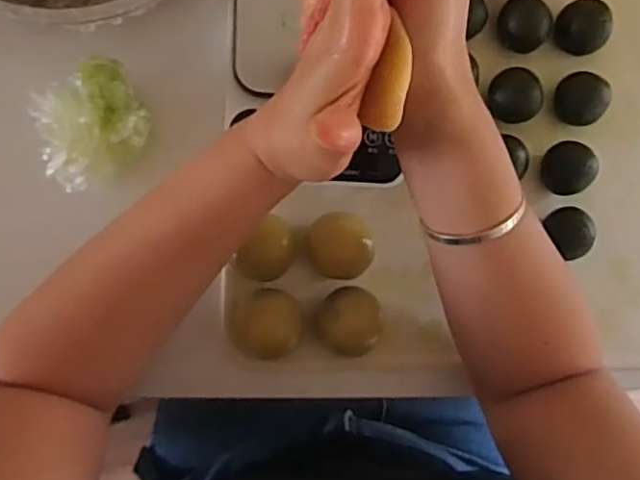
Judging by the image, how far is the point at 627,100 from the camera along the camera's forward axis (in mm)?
478

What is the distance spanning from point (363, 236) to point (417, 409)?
10.54 inches

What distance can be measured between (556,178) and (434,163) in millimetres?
164

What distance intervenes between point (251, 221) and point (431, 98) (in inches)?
4.75

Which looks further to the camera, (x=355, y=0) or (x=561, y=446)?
(x=561, y=446)

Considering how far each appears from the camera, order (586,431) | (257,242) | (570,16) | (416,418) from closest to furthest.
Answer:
1. (586,431)
2. (257,242)
3. (570,16)
4. (416,418)

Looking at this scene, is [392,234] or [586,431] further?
[392,234]

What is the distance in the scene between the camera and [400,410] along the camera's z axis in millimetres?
613

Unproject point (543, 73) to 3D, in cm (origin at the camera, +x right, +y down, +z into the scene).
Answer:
(17.0, -12.6, 46.9)

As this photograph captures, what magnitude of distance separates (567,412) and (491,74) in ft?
0.801

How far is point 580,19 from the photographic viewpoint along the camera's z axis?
0.453 metres

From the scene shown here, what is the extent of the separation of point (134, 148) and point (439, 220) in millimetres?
205

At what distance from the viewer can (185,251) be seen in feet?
1.126

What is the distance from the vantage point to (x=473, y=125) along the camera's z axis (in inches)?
12.25

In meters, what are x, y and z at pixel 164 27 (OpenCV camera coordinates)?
(-0.114, -0.155, 0.462)

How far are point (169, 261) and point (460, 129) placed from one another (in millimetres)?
171

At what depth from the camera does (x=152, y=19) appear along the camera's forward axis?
461mm

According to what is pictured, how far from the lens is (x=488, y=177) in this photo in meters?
0.331

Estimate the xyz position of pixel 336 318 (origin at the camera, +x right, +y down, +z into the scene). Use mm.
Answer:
(11, 54, 415)

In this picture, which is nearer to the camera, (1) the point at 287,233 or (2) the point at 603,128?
(1) the point at 287,233

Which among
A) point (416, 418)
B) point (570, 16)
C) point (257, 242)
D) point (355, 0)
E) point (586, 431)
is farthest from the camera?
point (416, 418)

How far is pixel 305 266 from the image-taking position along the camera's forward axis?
1.453 feet

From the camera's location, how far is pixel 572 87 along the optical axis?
0.450m
